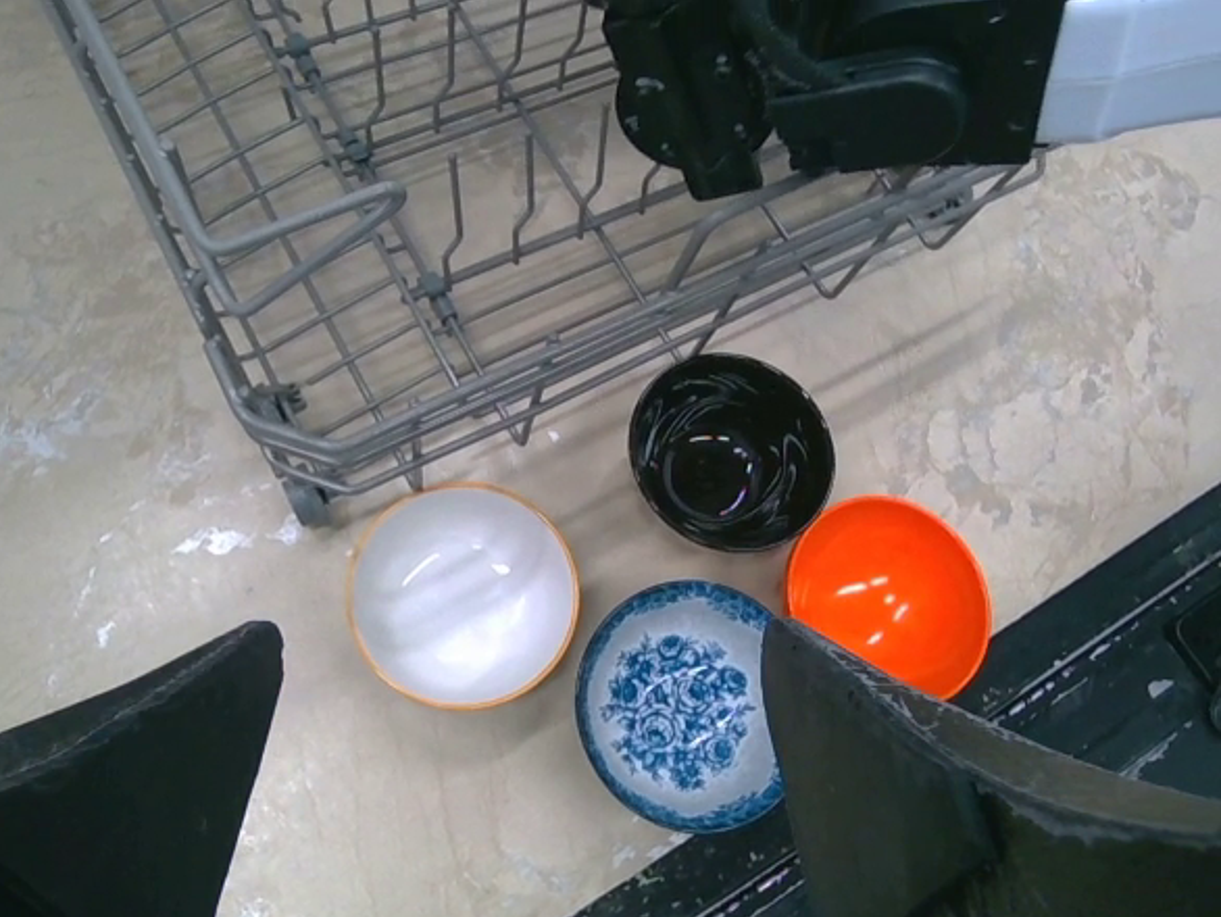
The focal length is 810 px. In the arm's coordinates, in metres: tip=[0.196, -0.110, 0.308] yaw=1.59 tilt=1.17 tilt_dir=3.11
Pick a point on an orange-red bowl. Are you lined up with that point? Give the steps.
Orange-red bowl: pixel (884, 578)
Spot straight below the gripper: (475, 732)
Offset right in the picture ≈ 0.225 m
Offset up in the picture ≈ 0.083 m
Picture right, in the arm's axes = (cos(yaw), sin(yaw)) = (cos(1.59), sin(1.59)) = (-0.019, 1.000)
Picture up, in the arm's axes = (-sin(yaw), cos(yaw)) = (-1.000, -0.019)
Move = offset right × picture right + offset up × picture up = 0.225 × (-0.019, 1.000) + 0.083 × (-1.000, -0.019) = (-0.087, 0.223) m
Target = tip + move = (0.196, -0.110) + (-0.087, 0.223) = (0.109, 0.113) m
Distance to move = √((-0.087)² + 0.223²) = 0.239 m
Lined up (within 0.02 m)? 0.239 ≥ 0.02, so no
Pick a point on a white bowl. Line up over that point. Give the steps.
White bowl: pixel (463, 576)
Spot straight below the gripper: (475, 732)
Offset right in the picture ≈ -0.009 m
Offset up in the picture ≈ 0.079 m
Picture right, in the arm's axes = (cos(yaw), sin(yaw)) = (cos(1.59), sin(1.59)) = (-0.019, 1.000)
Picture up, in the arm's axes = (-sin(yaw), cos(yaw)) = (-1.000, -0.019)
Move = offset right × picture right + offset up × picture up = -0.009 × (-0.019, 1.000) + 0.079 × (-1.000, -0.019) = (-0.079, -0.011) m
Target = tip + move = (0.196, -0.110) + (-0.079, -0.011) = (0.117, -0.121) m
Distance to move = √((-0.079)² + (-0.011)²) = 0.080 m
Already lined up (within 0.02 m)? 0.080 ≥ 0.02, so no
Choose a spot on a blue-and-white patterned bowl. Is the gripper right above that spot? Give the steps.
Blue-and-white patterned bowl: pixel (671, 724)
Spot straight below the gripper: (475, 732)
Offset right in the picture ≈ 0.103 m
Offset up in the picture ≈ 0.004 m
Picture right, in the arm's axes = (cos(yaw), sin(yaw)) = (cos(1.59), sin(1.59)) = (-0.019, 1.000)
Picture up, in the arm's axes = (-sin(yaw), cos(yaw)) = (-1.000, -0.019)
Move = offset right × picture right + offset up × picture up = 0.103 × (-0.019, 1.000) + 0.004 × (-1.000, -0.019) = (-0.006, 0.103) m
Target = tip + move = (0.196, -0.110) + (-0.006, 0.103) = (0.190, -0.007) m
Distance to move = √((-0.006)² + 0.103²) = 0.103 m
Lined up (within 0.02 m)? 0.103 ≥ 0.02, so no
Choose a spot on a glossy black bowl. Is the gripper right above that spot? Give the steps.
Glossy black bowl: pixel (732, 457)
Spot straight below the gripper: (475, 732)
Offset right in the picture ≈ 0.143 m
Offset up in the picture ≈ 0.154 m
Picture right, in the arm's axes = (cos(yaw), sin(yaw)) = (cos(1.59), sin(1.59)) = (-0.019, 1.000)
Picture up, in the arm's axes = (-sin(yaw), cos(yaw)) = (-1.000, -0.019)
Move = offset right × picture right + offset up × picture up = 0.143 × (-0.019, 1.000) + 0.154 × (-1.000, -0.019) = (-0.157, 0.140) m
Target = tip + move = (0.196, -0.110) + (-0.157, 0.140) = (0.039, 0.030) m
Distance to move = √((-0.157)² + 0.140²) = 0.210 m
Lined up (within 0.02 m)? 0.210 ≥ 0.02, so no
